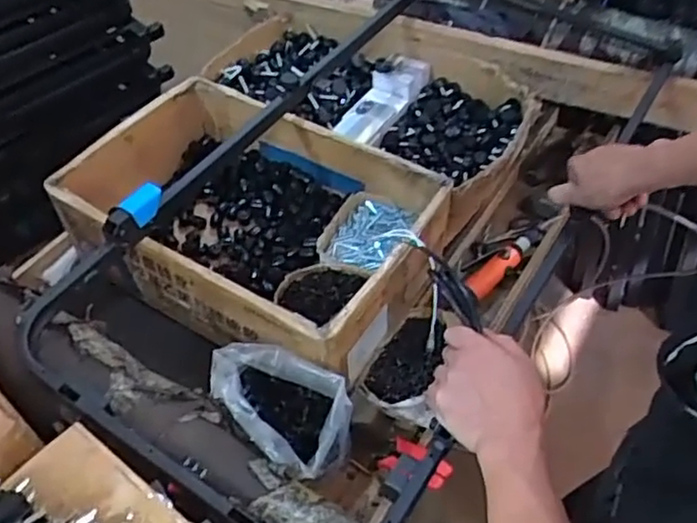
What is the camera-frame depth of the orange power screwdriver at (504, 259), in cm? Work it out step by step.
Opposite edges: (471, 292), (541, 229)
True size across the line of sight ~ 15.9 cm
Size in the image = sqrt((541 - 471)**2 + (292 - 229)**2) = 94 px
Focal length ~ 660 px
Distance from the camera = focal length * true size / size in the image = 660 * 15.9 / 94 = 111.6 cm
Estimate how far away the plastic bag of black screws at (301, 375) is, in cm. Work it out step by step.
Opposite edges: (211, 394), (348, 395)
True size across the line of sight ~ 17.1 cm
Size in the image = sqrt((348 - 211)**2 + (395 - 394)**2) = 137 px
Distance from the camera = focal length * true size / size in the image = 660 * 17.1 / 137 = 82.4 cm
